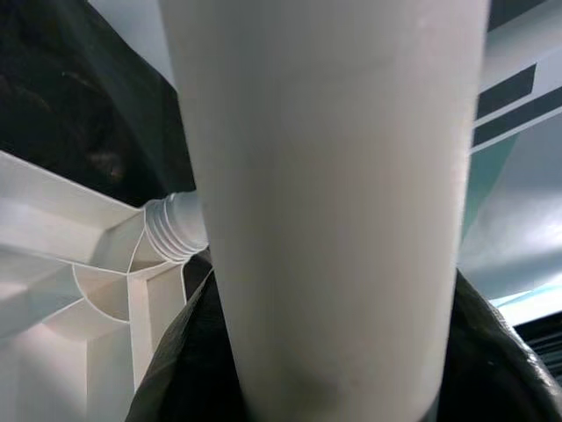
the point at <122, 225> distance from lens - 293mm
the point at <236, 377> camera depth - 61mm
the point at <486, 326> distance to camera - 62mm
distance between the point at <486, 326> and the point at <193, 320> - 52mm
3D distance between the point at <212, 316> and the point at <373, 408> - 31mm
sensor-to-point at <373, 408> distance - 55mm
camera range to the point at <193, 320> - 65mm
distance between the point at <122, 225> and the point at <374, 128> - 289mm
